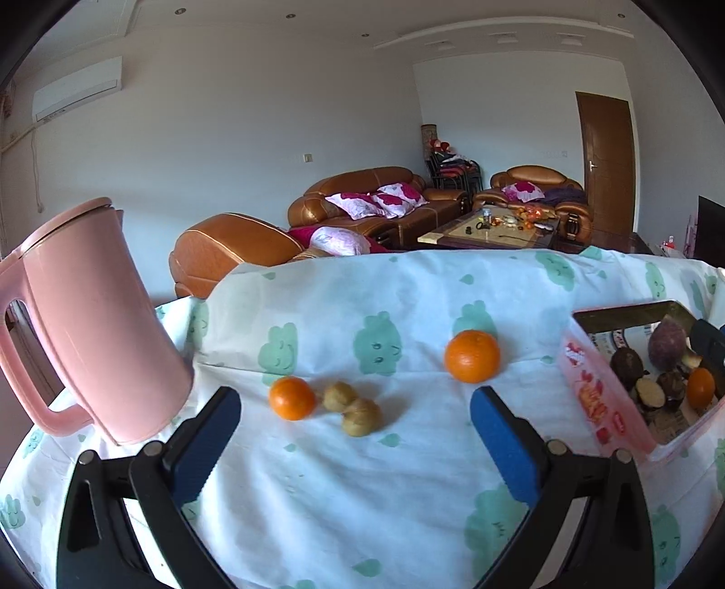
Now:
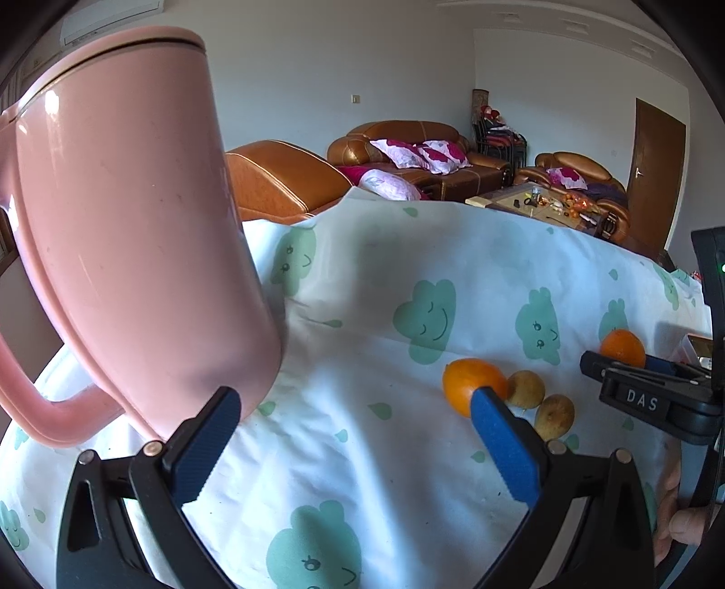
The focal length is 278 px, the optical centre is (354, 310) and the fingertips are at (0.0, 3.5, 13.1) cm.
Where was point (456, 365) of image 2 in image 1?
[276, 382]
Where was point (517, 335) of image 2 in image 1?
[354, 355]
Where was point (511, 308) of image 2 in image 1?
[347, 335]
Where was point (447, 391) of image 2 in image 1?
[272, 403]
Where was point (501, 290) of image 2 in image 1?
[337, 322]
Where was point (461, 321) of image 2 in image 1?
[304, 352]
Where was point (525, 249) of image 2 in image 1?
[366, 282]
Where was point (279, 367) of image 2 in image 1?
[188, 395]
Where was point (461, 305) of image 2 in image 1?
[302, 340]
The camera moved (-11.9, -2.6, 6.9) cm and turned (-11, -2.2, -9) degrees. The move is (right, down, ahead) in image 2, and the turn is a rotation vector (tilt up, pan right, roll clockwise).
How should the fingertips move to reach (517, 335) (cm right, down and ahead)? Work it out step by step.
Match in image 1: (354, 355)
Lens distortion: too large to triangulate
Depth by eye ~ 18.8 cm
Right of the camera ~ 12.7 cm
Down from the camera ~ 1.9 cm
From the fingertips = (right, down, depth) - fingertips = (12.7, 1.9, 18.8) - (0.0, 3.5, 13.1) = (12.7, -1.6, 5.7) cm
Between the fingers? no
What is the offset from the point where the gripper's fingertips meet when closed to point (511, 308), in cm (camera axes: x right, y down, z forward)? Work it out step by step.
Match in image 1: (347, 335)
Lens distortion: too large to triangulate
Depth by eye ~ 19.3 cm
Right of the camera ~ 12.4 cm
Down from the camera ~ -0.1 cm
From the fingertips = (right, down, depth) - fingertips = (12.4, -0.1, 19.3) - (0.0, 3.5, 13.1) = (12.4, -3.6, 6.2) cm
Between the fingers? no
